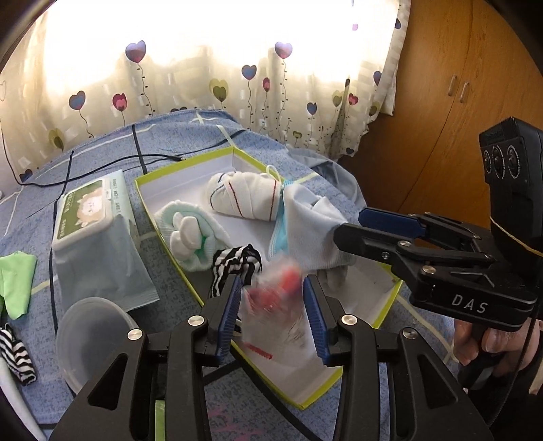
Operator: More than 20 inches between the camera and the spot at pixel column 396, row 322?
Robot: Nope
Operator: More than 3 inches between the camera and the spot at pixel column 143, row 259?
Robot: Yep
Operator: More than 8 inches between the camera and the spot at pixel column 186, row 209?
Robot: Nope
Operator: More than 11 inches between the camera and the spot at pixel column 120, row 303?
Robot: Nope
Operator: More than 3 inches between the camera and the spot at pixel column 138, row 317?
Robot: Yep
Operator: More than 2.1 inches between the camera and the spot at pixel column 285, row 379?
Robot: Yep
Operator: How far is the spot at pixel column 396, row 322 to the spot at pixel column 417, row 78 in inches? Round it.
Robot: 35
